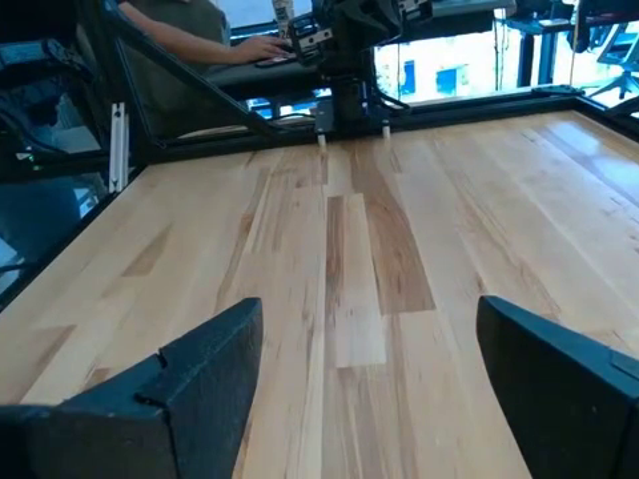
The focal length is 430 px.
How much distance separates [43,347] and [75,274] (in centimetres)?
11.5

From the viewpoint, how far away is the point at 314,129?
0.723 m

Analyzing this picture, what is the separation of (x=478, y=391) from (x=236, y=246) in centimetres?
28.7

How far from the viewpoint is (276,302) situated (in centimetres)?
37.2

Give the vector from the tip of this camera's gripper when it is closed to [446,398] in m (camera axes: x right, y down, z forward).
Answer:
(0.065, 0.080, 0.155)

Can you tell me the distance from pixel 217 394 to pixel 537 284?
328mm

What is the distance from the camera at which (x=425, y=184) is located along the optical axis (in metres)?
0.531

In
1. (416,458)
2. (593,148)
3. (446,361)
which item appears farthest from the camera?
(593,148)

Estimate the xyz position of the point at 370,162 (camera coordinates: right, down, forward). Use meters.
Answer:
(0.074, -0.109, 0.618)

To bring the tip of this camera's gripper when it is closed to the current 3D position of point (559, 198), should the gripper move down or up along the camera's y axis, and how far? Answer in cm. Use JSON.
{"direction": "up", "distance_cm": 6.2}

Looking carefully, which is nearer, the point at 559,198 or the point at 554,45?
the point at 559,198

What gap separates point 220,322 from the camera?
0.287 ft

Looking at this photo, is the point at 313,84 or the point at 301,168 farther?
the point at 313,84

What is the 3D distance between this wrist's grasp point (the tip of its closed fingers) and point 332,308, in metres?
0.249

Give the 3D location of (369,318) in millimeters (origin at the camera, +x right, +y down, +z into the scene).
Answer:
(39, 62, 337)

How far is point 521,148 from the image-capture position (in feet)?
1.924

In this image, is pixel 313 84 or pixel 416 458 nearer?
pixel 416 458

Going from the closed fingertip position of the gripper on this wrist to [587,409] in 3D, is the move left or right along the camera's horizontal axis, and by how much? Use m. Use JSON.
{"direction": "right", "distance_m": 0.028}

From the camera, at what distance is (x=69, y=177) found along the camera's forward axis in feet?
2.642

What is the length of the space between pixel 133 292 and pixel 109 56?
452mm

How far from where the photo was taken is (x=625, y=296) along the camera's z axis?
314 mm

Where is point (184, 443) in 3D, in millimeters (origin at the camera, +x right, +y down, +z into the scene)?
(-20, 30, 63)

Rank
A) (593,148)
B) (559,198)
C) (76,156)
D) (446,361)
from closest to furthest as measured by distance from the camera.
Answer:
(446,361) < (559,198) < (593,148) < (76,156)

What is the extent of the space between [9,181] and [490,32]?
108.8 cm

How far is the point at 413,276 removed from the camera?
374 mm

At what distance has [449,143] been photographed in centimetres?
64.2

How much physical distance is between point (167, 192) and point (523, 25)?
2441 mm
